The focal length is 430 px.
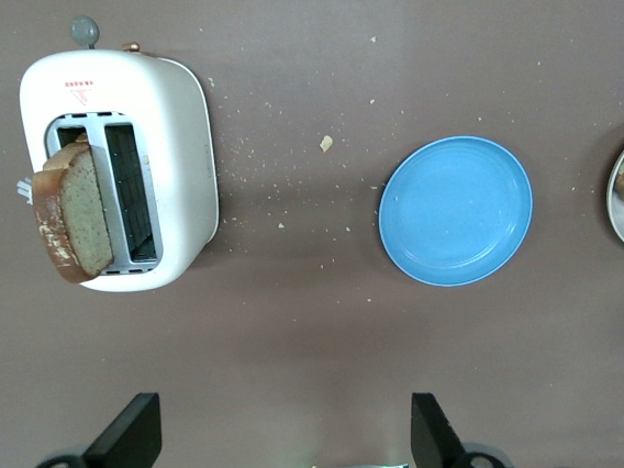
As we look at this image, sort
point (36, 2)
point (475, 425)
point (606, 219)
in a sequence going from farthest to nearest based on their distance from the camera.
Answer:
point (475, 425) → point (606, 219) → point (36, 2)

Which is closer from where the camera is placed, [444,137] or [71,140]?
[71,140]

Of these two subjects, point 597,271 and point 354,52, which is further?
point 597,271

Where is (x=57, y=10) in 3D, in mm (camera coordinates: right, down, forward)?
(-289, -254, 486)

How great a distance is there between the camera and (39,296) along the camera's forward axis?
592mm

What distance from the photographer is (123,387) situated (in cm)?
64.0

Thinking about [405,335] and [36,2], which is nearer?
[36,2]

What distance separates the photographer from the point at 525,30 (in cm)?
50.2

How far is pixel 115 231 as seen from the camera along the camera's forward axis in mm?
402

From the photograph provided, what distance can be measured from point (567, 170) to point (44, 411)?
83.6 centimetres

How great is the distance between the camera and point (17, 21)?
48.9 centimetres

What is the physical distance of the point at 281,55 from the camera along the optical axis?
1.656ft

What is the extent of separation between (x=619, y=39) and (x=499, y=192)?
0.222 m

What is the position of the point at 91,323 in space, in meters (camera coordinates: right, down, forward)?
(-0.316, 0.128, 0.606)

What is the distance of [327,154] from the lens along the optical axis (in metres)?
0.541

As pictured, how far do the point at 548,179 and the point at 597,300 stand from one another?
0.205 metres

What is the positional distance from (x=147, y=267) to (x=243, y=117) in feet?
0.728

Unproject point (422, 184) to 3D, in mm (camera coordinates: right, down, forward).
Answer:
(143, -64, 549)

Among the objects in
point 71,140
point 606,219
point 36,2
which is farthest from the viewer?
point 606,219

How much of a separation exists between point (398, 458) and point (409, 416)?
3.39 inches

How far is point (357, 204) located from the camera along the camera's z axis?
22.10 inches

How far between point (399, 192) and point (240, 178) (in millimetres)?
206

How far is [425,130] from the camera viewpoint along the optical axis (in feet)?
1.752
